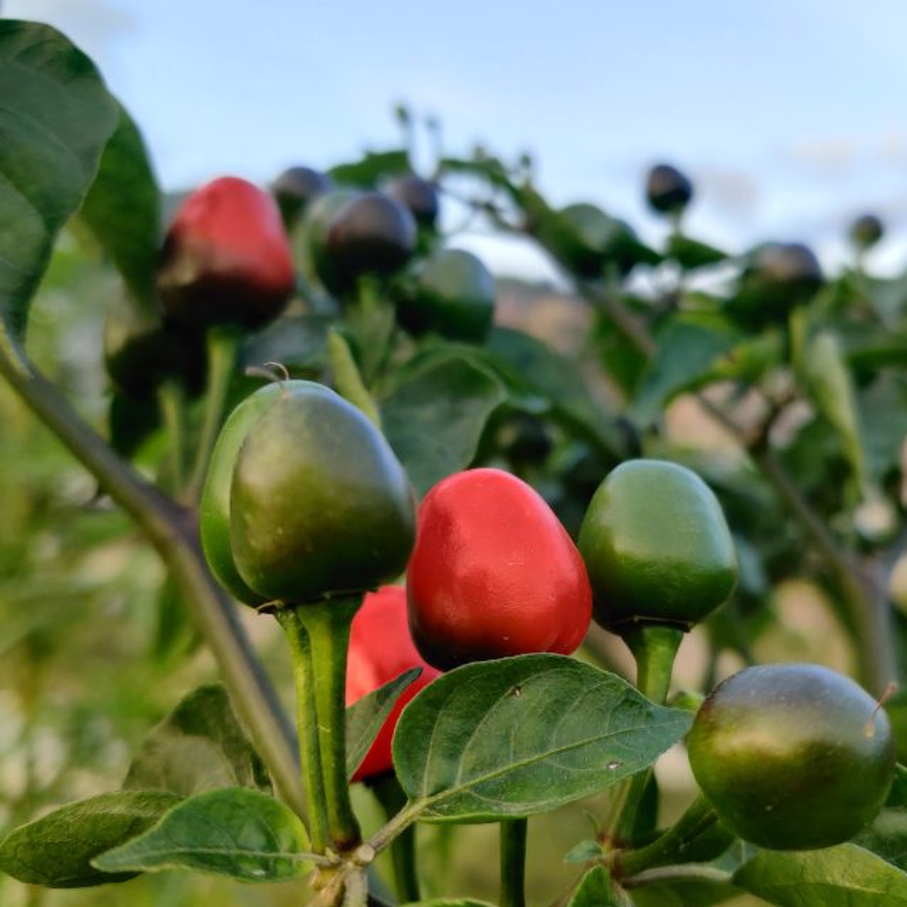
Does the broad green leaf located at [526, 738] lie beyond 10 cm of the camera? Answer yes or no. yes
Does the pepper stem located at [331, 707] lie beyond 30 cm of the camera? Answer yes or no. no
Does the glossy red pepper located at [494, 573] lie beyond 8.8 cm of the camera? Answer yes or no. yes
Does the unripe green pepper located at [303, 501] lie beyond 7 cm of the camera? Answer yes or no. yes
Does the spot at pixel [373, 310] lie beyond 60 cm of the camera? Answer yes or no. no
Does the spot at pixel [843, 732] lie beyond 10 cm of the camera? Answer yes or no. yes
